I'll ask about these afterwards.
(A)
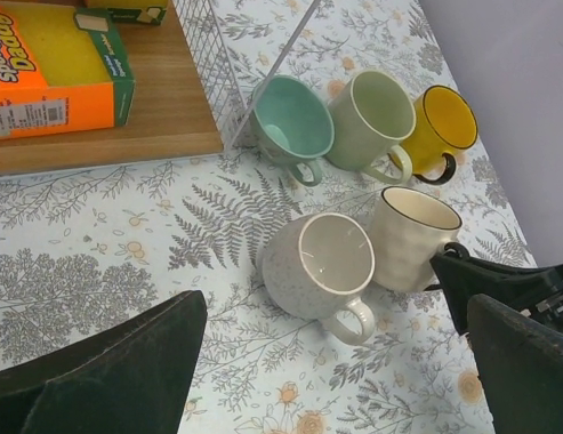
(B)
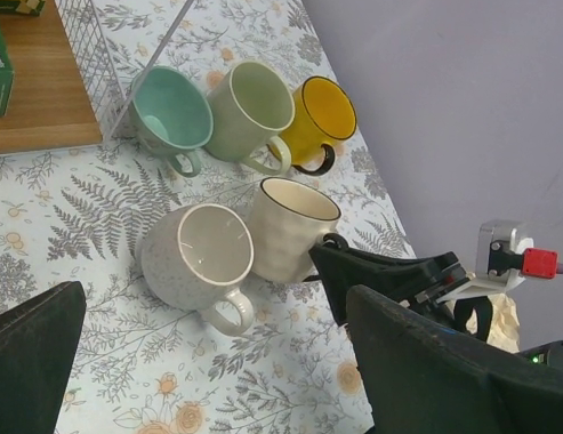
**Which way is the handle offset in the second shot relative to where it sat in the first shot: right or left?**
left

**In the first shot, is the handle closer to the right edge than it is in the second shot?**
yes

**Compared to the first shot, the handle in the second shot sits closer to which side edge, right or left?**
left

